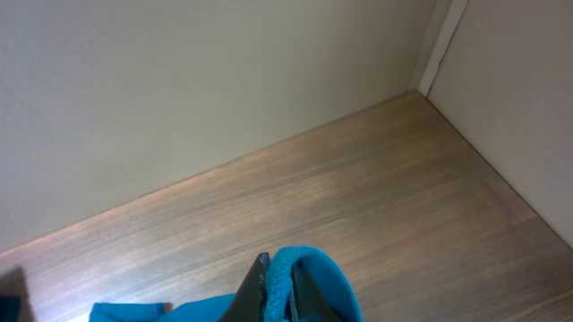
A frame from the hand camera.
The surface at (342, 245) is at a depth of 57 centimetres.
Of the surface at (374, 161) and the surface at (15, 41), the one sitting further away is the surface at (374, 161).
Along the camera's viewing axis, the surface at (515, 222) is 54 centimetres out.
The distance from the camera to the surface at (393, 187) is 62 centimetres.
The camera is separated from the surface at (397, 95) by 76 centimetres.
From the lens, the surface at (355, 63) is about 62 centimetres away.
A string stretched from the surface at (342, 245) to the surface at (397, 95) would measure 43 centimetres.
